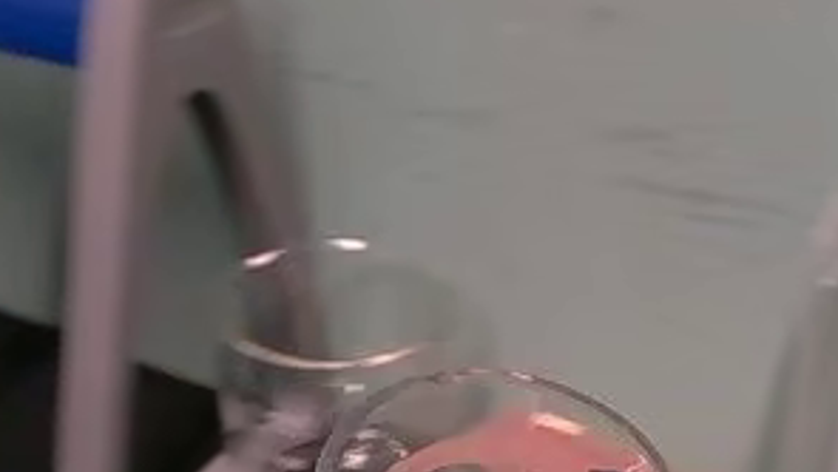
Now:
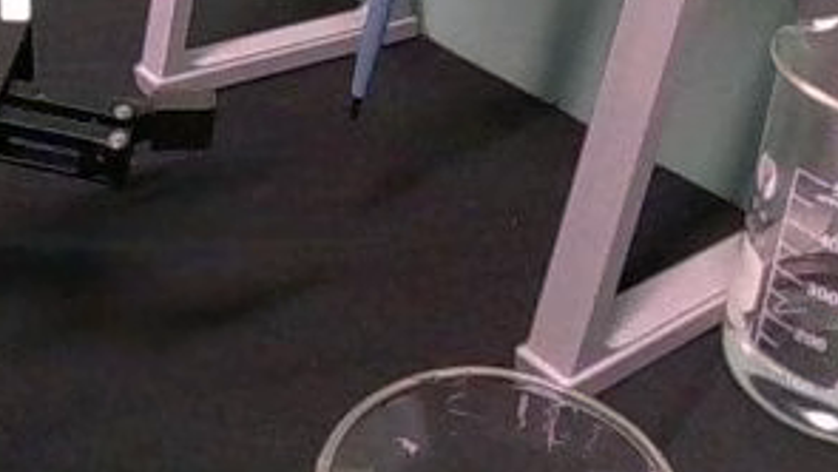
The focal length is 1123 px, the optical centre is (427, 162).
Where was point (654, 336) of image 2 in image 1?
out of view
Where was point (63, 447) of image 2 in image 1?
out of view
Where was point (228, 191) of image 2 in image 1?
out of view
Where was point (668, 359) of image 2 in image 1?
out of view
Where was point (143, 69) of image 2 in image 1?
out of view
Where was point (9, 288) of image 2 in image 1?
out of view
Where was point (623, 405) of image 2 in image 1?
out of view
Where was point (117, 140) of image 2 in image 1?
out of view
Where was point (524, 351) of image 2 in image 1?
out of view
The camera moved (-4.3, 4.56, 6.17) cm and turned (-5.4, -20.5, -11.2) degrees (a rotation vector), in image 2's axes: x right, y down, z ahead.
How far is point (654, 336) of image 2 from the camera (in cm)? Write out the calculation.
Match in image 1: out of view, so can't triangulate
Estimated depth ≈ 39.0 cm
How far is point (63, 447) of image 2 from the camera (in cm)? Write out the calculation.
Match in image 1: out of view, so can't triangulate
Estimated depth ≈ 34.5 cm
